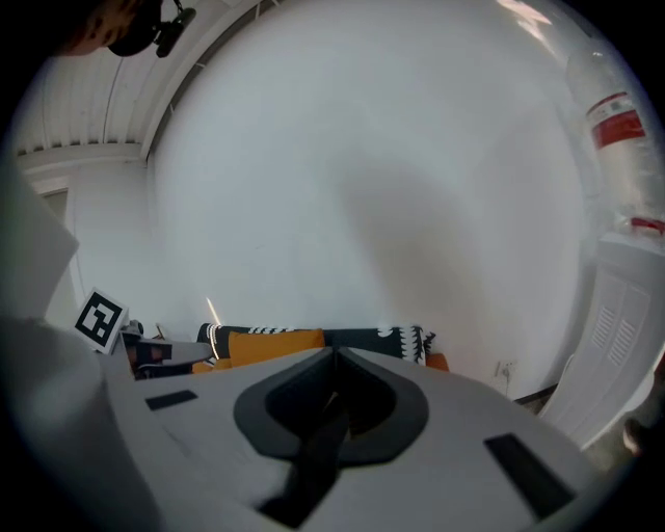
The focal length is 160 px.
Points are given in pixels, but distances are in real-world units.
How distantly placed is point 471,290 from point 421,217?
0.814 feet

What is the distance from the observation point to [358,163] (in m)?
0.378

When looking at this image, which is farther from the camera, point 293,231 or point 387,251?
point 293,231

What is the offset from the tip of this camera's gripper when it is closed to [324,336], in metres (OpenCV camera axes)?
(-0.025, 0.199, 0.428)

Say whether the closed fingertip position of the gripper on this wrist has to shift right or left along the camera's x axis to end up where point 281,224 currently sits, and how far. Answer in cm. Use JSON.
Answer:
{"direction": "left", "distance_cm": 17.5}

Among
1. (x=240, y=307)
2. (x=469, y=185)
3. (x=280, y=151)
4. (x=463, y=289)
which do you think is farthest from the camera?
(x=240, y=307)

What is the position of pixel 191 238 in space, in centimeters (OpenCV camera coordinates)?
(-90.4, -17.5, 79.4)

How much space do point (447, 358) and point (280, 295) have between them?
26.07 inches

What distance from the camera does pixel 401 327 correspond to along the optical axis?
45.0cm

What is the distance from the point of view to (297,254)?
0.524 metres

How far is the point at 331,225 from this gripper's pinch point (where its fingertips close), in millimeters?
387

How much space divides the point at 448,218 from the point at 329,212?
0.320 meters

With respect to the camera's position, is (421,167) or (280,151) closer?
(421,167)

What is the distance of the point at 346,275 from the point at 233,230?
54.0 cm

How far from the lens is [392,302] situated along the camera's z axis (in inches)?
17.60

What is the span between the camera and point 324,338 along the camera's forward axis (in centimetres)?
52.8

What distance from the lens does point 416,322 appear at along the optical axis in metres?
0.435

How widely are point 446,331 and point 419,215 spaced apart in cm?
36.1

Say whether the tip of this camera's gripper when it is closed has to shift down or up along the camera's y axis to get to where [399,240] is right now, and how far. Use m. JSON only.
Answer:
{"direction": "up", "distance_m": 0.120}

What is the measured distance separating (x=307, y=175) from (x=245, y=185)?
0.288 metres

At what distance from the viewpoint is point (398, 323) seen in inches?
17.97

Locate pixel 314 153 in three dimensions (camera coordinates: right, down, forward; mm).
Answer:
(-58, -339, 411)

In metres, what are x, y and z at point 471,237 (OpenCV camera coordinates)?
(0.349, -0.072, 0.320)

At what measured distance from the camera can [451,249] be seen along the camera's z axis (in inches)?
13.73

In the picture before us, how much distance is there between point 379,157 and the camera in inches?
13.91

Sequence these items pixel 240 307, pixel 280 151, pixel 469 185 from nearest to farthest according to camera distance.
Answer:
pixel 469 185, pixel 280 151, pixel 240 307

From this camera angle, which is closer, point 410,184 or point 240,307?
point 410,184
